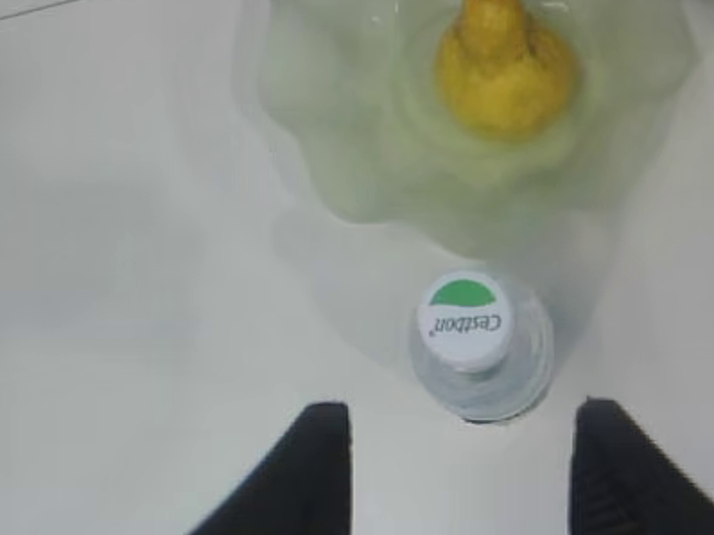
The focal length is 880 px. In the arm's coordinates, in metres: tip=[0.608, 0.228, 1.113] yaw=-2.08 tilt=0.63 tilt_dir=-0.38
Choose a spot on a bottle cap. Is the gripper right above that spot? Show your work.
Bottle cap: at (467, 307)
Going straight down, the gripper lands at: (508, 467)
Error right in the image ≈ -0.009 m
Error up in the image ≈ 0.050 m
Image right, in the arm's axes = (cos(yaw), sin(yaw)) = (cos(-2.08), sin(-2.08)) = (-0.487, -0.873)
Image up, in the arm's axes = (-sin(yaw), cos(yaw)) = (0.873, -0.487)
Move = error right * image right + error up * image up = -0.009 * (-0.487, -0.873) + 0.050 * (0.873, -0.487) = (0.048, -0.016) m
Goal = tip + move = (0.608, 0.228) + (0.048, -0.016) = (0.656, 0.212) m
Length of the move = sqrt(0.048^2 + (-0.016)^2) = 0.051 m
Lined up (within 0.02 m)? 0.051 >= 0.02, so no
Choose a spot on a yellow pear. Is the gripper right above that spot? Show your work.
Yellow pear: at (503, 69)
Going straight down, the gripper lands at: (508, 467)
Error right in the image ≈ 0.000 m
Error up in the image ≈ 0.186 m
Image right, in the arm's axes = (cos(yaw), sin(yaw)) = (cos(-2.08), sin(-2.08)) = (-0.487, -0.873)
Image up, in the arm's axes = (-sin(yaw), cos(yaw)) = (0.873, -0.487)
Move = error right * image right + error up * image up = 0.000 * (-0.487, -0.873) + 0.186 * (0.873, -0.487) = (0.162, -0.091) m
Goal = tip + move = (0.608, 0.228) + (0.162, -0.091) = (0.770, 0.137) m
Length of the move = sqrt(0.162^2 + (-0.091)^2) = 0.186 m
Lined up (within 0.02 m)? 0.186 >= 0.02, so no
